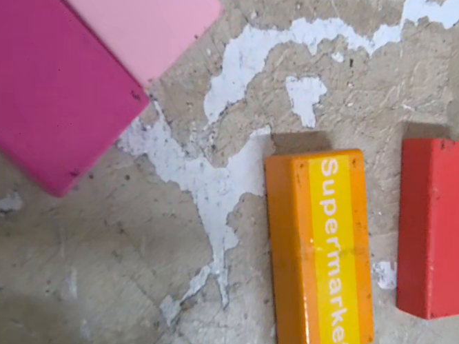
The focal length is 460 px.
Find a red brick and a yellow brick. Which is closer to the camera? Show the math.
Red brick: pixel (440, 163), depth ≈ 16.4 cm
Yellow brick: pixel (316, 184), depth ≈ 13.4 cm
Comparison: 13.4 < 16.4
Closer: yellow brick
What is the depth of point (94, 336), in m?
0.12
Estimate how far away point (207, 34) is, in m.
0.13
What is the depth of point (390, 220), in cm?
17.2
